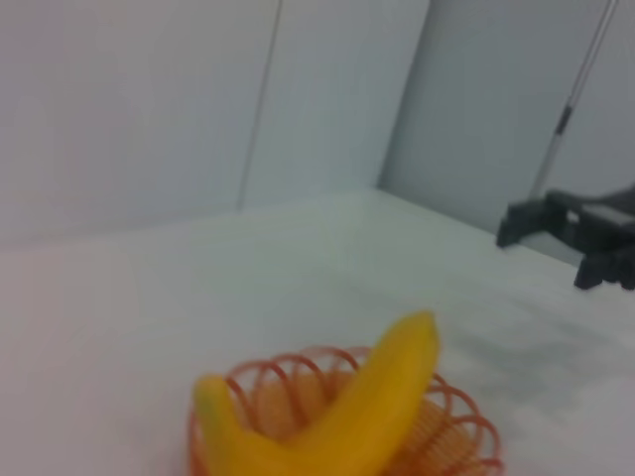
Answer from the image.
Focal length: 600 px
Q: Assess if pixel (468, 371) is at a larger distance from the camera than the basket @ (451, 427). (yes/no)
A: yes
Q: Assess if pixel (140, 326) is at a larger distance from the camera than pixel (185, 184). (yes/no)
A: no
Q: Assess if pixel (370, 245) is at a larger distance from the camera than pixel (519, 450). (yes/no)
A: yes
Q: Assess if pixel (618, 435) is at a larger distance from the camera than pixel (183, 448). (yes/no)
A: yes
Q: Please compute the straight-line distance between the basket @ (451, 427) and pixel (519, 450). Report lengths in centimetres.
A: 8.3 cm
